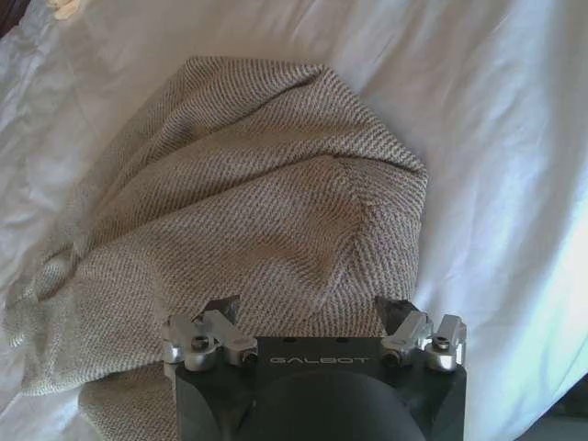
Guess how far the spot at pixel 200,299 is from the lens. 12.0 in
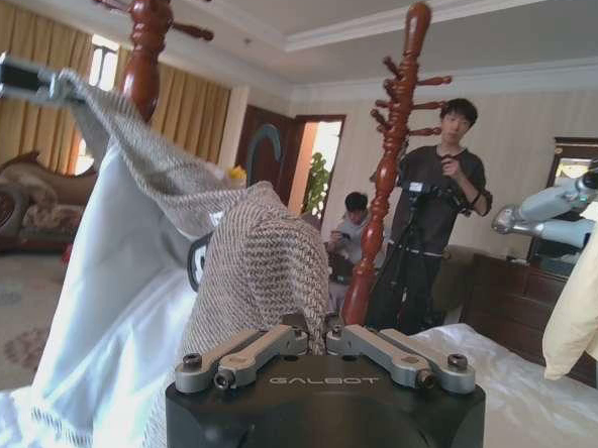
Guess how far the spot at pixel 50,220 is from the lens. 136.2 in
